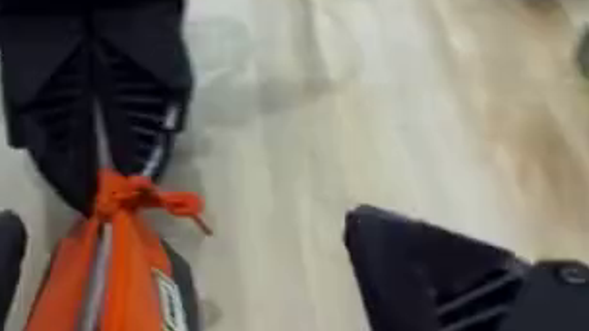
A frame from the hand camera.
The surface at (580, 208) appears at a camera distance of 42.4 cm.
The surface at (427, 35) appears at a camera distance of 52.7 cm.
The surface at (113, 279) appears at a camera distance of 25.6 cm.
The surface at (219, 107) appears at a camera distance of 46.4 cm.
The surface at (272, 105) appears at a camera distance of 46.8 cm.
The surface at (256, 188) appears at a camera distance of 41.8 cm.
